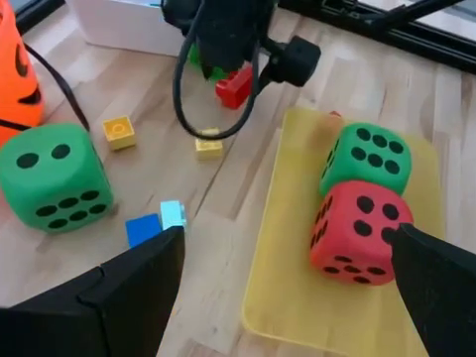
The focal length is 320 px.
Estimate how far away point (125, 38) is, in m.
0.460
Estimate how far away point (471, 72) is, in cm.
57.8
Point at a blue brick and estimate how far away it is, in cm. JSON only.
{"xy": [142, 227], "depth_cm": 31.8}
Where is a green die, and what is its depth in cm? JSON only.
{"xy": [50, 170], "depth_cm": 28.3}
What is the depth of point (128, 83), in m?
0.455
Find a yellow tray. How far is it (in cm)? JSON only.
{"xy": [327, 315], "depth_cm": 33.0}
